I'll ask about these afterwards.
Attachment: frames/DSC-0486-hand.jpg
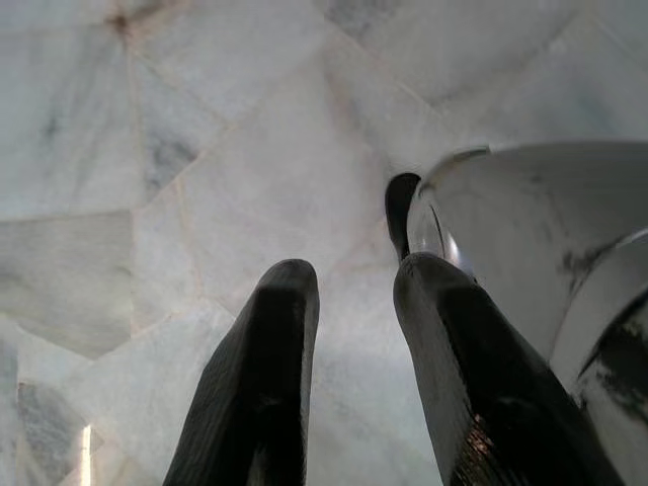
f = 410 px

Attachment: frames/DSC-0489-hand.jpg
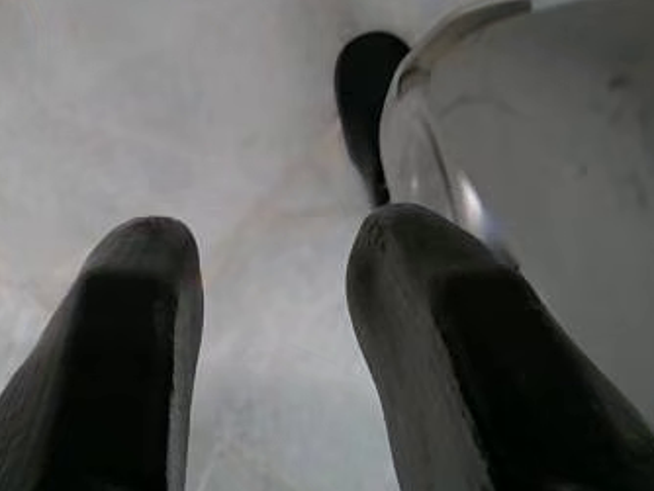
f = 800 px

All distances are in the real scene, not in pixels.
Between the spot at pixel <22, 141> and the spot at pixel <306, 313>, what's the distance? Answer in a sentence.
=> My estimate is 0.284 m.
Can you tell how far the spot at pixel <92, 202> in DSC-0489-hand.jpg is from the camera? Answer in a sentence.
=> I'd say 0.663 m.
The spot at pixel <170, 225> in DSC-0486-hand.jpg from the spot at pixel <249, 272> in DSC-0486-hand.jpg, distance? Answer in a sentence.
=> It's about 0.160 m.
